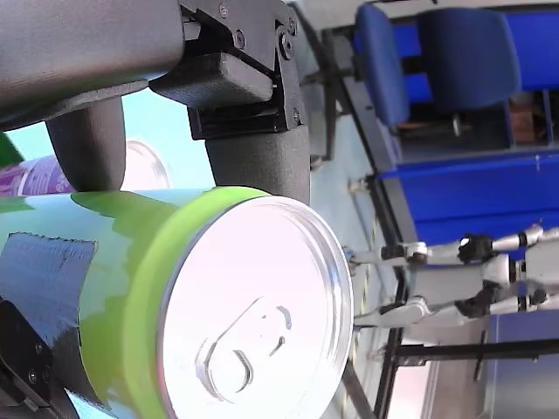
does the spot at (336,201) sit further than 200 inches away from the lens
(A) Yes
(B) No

B

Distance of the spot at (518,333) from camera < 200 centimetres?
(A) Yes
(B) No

B

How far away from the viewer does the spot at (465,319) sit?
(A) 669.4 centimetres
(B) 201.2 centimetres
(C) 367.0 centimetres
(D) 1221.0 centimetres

B

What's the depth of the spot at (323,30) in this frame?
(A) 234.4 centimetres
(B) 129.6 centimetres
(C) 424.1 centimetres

A

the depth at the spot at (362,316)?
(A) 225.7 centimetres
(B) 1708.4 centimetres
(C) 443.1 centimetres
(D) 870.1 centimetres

A

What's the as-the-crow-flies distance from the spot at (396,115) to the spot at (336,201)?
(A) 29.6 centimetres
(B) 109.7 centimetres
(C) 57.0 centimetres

C

